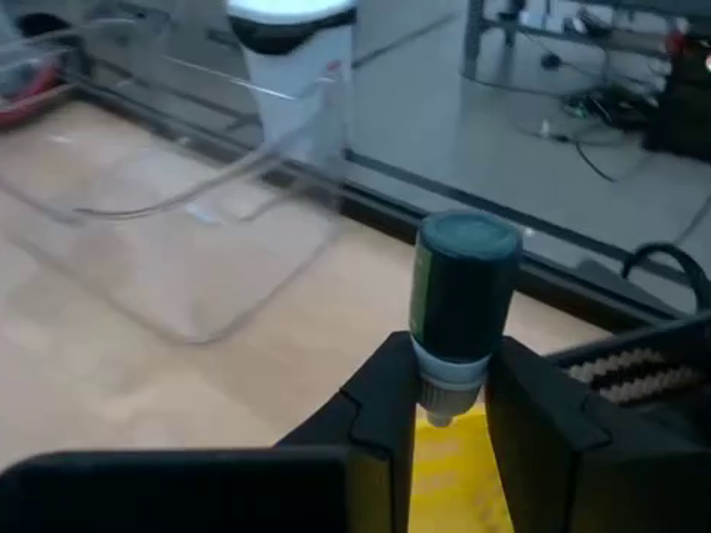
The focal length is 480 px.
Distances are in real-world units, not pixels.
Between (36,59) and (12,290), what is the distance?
11.86 inches

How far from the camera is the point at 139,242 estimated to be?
36.5cm

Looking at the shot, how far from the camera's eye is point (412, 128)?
223.8 centimetres

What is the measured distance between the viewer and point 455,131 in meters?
2.199

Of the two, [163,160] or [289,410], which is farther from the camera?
[163,160]

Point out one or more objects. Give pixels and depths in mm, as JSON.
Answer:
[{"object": "small bottle", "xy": [461, 293], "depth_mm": 83}, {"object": "yellow basket", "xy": [446, 450], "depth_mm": 193}]

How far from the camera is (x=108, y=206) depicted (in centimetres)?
39.9

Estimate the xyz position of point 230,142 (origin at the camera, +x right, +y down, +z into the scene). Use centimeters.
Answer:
(-10.8, -10.8, 42.9)

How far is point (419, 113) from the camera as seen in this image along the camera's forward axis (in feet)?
7.651

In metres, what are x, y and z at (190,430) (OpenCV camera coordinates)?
(-0.084, 0.084, 0.254)

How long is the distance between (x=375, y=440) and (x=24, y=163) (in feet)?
1.652

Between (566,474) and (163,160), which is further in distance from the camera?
(163,160)

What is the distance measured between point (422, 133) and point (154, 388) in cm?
207.5

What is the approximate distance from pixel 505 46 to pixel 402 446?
10.967 feet

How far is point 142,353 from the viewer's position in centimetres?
29.1

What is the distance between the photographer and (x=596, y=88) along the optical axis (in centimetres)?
232.2

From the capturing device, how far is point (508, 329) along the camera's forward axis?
0.285 meters

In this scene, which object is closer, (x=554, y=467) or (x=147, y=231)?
(x=554, y=467)
